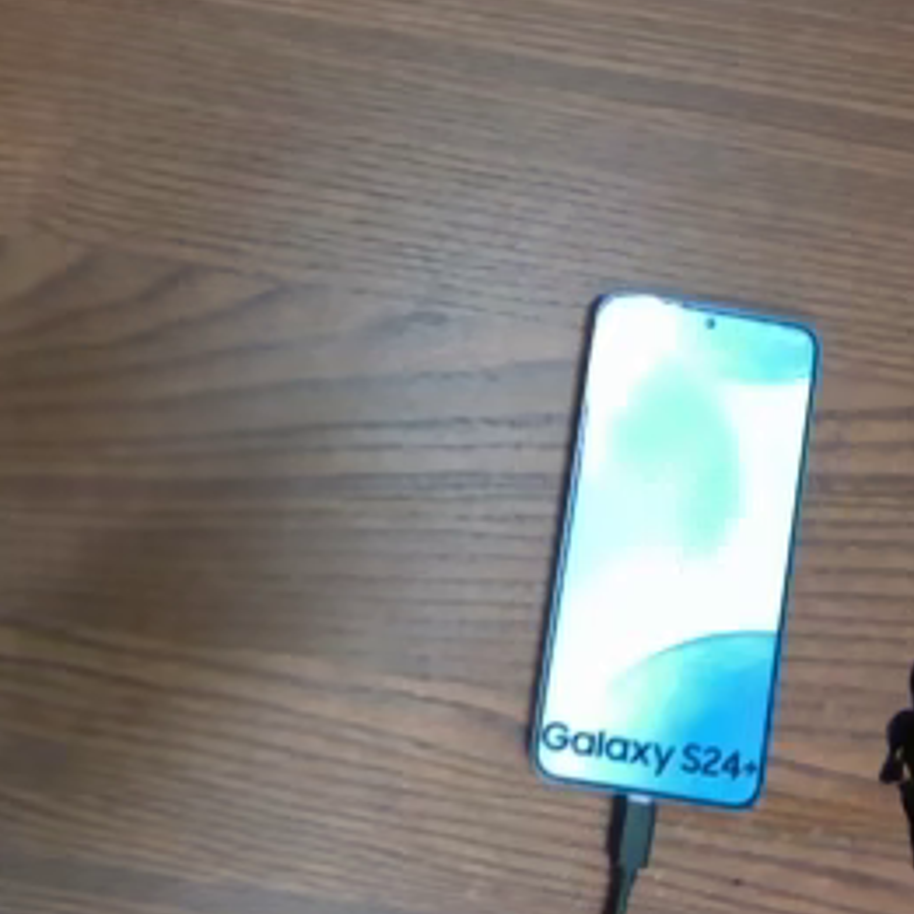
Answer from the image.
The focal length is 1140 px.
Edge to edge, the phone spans 7.4cm.
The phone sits 36.4cm from the camera.
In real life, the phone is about 15.7cm long.
